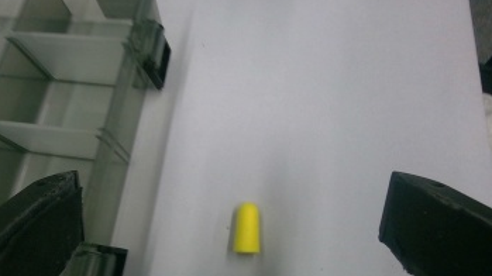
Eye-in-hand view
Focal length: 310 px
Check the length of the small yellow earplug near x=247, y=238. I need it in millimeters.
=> About 24 mm.
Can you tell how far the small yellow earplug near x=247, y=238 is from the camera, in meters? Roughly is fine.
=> About 0.14 m.
